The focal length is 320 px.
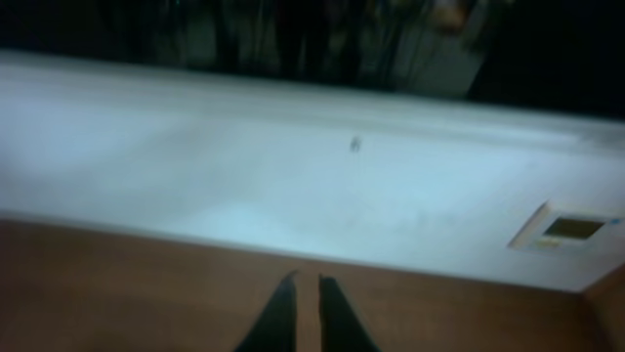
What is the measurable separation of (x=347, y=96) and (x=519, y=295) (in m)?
0.607

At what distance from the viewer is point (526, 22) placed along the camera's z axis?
443 millimetres

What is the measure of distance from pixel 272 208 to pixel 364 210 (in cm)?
18.0

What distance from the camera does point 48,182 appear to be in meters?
0.662

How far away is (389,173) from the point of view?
0.539m

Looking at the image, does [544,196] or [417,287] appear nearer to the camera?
[544,196]

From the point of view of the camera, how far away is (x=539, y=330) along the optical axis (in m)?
0.650

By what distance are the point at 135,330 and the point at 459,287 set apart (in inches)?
26.72

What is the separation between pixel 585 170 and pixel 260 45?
21.50 inches

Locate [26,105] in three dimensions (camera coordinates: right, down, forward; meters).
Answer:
(-0.481, -0.118, 0.533)

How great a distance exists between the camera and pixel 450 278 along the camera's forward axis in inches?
28.61

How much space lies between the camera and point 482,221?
59.1cm

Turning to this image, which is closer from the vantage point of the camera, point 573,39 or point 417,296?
point 573,39

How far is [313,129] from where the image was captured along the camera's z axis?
50.1 cm

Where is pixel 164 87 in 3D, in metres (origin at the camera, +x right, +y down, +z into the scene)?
(-0.227, -0.136, 0.493)

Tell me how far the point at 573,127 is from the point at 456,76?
183 millimetres

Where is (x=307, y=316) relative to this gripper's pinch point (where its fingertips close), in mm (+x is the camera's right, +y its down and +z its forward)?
(-5, 250, 543)

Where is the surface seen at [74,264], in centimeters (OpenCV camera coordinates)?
(-51.3, 19.5, 68.4)

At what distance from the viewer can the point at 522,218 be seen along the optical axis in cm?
57.2

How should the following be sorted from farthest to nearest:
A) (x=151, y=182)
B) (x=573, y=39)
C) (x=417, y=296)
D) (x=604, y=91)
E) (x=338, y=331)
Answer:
(x=417, y=296) > (x=151, y=182) > (x=604, y=91) > (x=573, y=39) > (x=338, y=331)

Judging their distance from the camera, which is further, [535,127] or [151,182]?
[151,182]

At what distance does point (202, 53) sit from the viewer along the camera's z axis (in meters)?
0.516

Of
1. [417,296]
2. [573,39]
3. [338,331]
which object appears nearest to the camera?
[338,331]

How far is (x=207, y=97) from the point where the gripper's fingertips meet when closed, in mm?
451

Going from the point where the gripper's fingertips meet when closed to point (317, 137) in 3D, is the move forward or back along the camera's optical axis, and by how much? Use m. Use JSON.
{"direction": "forward", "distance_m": 0.414}

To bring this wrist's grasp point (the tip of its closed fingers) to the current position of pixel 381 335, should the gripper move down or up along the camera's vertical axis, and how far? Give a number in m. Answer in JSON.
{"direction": "down", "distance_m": 0.282}

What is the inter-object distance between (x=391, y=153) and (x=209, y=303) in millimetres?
467
